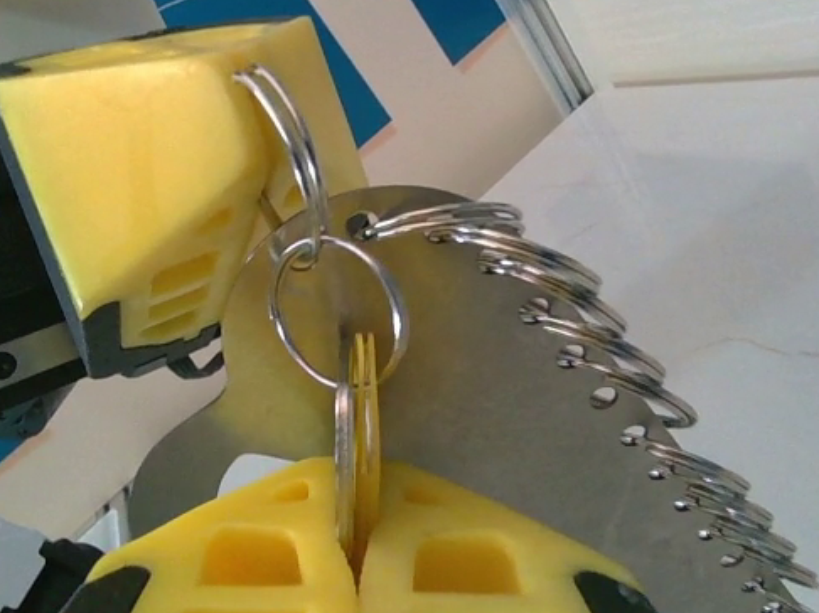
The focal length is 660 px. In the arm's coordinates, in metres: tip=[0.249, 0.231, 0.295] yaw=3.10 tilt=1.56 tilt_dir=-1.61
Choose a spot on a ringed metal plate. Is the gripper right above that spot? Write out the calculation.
Ringed metal plate: at (524, 410)
Where the gripper would land: (361, 494)
Error right in the picture ≈ 0.025 m
Error up in the picture ≈ 0.005 m
Picture right, in the arm's axes = (cos(yaw), sin(yaw)) = (cos(3.10), sin(3.10)) = (-0.999, 0.042)
Picture up, in the arm's axes = (-sin(yaw), cos(yaw)) = (-0.042, -0.999)
Move = error right · picture right + error up · picture up = 0.025 · (-0.999, 0.042) + 0.005 · (-0.042, -0.999) = (-0.025, -0.004) m
New position = tip + move = (0.249, 0.231) + (-0.025, -0.004) = (0.224, 0.227) m
Length of the move = √((-0.025)² + (-0.004)²) = 0.025 m
Lined up (within 0.02 m)? 0.025 ≥ 0.02, so no
